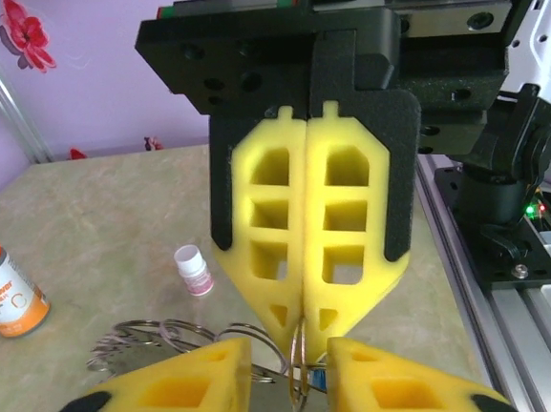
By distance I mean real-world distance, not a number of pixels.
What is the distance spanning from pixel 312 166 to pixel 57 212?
24.02 inches

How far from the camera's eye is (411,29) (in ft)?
0.329

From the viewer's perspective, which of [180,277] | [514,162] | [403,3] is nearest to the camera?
[403,3]

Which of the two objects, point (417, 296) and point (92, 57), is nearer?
point (417, 296)

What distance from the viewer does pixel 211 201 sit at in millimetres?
101

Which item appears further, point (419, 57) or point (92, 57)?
point (92, 57)

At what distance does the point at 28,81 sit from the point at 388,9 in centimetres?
81.4

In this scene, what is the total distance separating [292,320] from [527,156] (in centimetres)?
30.7

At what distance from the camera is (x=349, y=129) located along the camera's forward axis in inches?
3.49

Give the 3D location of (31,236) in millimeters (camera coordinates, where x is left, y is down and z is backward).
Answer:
(356, 44, -549)

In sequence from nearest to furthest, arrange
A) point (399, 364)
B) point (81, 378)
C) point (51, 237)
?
point (399, 364), point (81, 378), point (51, 237)

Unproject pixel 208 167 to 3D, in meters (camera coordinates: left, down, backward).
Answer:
(0.110, -0.063, -0.624)

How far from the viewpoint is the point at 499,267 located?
348 millimetres

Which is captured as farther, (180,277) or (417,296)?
(180,277)

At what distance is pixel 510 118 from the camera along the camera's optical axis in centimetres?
30.5

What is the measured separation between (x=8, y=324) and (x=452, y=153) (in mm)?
437

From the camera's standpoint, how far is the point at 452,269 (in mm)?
373

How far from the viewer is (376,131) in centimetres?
8.7

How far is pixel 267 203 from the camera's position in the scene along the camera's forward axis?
0.098 metres

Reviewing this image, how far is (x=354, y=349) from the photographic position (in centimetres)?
8.1

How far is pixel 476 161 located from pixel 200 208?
35.2 cm

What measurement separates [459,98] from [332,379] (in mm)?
93

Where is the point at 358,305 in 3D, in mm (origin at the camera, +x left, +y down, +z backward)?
(-21, 25, -92)
